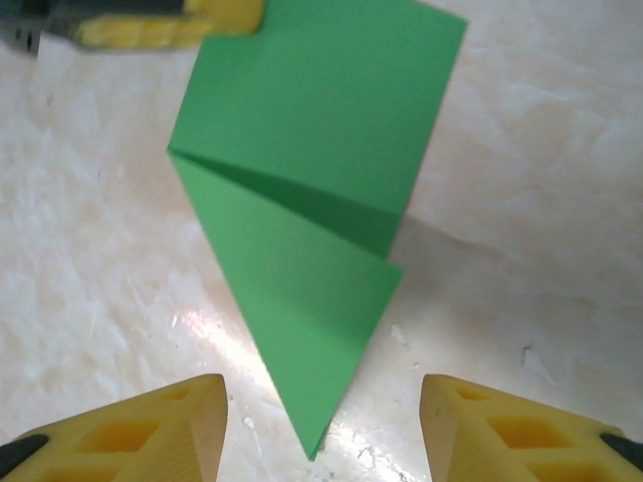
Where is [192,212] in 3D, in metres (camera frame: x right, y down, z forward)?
(-0.064, -0.016, 0.195)

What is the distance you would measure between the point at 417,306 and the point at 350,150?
0.234ft

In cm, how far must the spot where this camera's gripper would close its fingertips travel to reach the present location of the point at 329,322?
6.5

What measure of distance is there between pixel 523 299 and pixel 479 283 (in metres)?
0.017

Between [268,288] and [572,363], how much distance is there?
12.0 centimetres

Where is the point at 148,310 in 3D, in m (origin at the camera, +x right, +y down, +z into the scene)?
(-0.088, 0.033, 0.200)

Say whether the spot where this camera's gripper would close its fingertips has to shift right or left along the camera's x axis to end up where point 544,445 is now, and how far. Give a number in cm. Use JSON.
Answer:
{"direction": "right", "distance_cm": 3.9}

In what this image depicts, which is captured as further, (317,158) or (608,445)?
(317,158)

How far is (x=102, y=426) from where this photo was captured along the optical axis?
69 millimetres

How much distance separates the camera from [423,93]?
0.165 m

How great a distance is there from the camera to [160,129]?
20.3 cm

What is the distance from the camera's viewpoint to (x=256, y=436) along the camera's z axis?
180mm

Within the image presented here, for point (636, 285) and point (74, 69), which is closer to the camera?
point (636, 285)

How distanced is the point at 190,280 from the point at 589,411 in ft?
0.577

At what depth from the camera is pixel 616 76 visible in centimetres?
14.6

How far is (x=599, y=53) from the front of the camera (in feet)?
0.486

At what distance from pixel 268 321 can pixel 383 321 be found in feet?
0.158

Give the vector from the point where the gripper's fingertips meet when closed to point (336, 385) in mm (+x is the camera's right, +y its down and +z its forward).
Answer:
(5, 22, 69)

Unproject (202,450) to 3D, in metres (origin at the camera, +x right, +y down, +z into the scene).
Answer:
(-0.023, 0.040, 0.077)

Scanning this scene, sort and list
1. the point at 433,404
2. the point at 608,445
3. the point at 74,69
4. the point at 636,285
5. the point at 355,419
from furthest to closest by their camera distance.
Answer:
the point at 74,69, the point at 355,419, the point at 636,285, the point at 433,404, the point at 608,445

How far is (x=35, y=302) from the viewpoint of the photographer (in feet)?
0.728

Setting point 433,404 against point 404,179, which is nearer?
point 433,404

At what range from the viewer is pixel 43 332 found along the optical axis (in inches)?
8.63

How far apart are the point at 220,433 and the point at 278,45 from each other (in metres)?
0.150

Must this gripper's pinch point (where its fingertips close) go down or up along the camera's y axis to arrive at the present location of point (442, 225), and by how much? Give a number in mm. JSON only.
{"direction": "up", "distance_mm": 43}

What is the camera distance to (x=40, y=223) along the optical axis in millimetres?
224

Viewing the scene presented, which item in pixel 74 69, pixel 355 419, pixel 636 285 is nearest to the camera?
pixel 636 285
